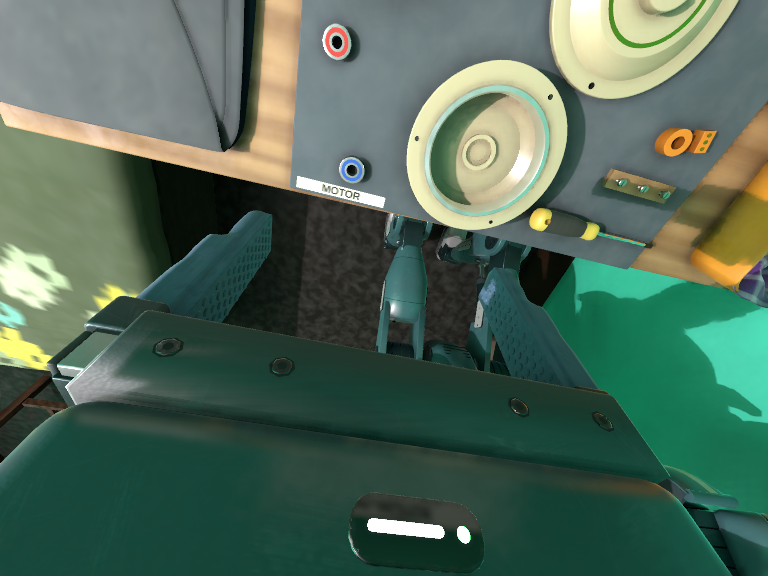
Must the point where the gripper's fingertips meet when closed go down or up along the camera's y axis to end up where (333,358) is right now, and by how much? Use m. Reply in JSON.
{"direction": "down", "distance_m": 0.030}

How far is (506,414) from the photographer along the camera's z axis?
2.46 inches

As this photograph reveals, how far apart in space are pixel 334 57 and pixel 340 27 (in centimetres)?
2.8

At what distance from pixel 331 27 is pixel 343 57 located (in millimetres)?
28

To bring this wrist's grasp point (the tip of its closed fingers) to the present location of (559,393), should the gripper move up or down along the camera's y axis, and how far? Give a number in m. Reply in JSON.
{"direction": "down", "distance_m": 0.040}

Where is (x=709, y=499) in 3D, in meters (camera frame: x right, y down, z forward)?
(0.401, 0.261, 0.369)

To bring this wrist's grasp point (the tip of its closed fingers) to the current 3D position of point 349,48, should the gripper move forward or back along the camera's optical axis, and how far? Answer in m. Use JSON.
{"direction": "forward", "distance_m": 0.186}

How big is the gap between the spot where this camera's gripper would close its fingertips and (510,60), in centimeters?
31.3

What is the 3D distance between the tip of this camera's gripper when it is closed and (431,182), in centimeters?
27.2

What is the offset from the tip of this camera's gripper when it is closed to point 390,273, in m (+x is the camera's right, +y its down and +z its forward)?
(0.016, -0.022, 0.603)

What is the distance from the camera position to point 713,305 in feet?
2.23

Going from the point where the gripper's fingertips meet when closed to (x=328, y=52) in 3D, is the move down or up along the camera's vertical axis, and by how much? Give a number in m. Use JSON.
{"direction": "up", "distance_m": 0.253}

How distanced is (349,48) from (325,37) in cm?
2.8

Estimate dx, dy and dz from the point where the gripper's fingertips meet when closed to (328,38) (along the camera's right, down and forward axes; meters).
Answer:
(-0.062, -0.263, 0.182)

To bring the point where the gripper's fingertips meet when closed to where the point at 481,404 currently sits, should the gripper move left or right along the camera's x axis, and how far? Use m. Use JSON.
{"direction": "right", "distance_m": 0.021}

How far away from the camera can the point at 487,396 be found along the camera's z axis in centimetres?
6.5

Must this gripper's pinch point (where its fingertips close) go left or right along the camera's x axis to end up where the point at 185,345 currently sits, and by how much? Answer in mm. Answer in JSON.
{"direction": "left", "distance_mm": 37}

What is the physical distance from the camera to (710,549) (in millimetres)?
50

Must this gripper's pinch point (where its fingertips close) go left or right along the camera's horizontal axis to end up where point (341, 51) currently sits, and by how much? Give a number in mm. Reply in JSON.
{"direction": "left", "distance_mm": 48}

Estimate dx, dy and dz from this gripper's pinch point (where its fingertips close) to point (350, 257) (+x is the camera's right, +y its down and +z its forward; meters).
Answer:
(-0.155, -0.127, 1.238)
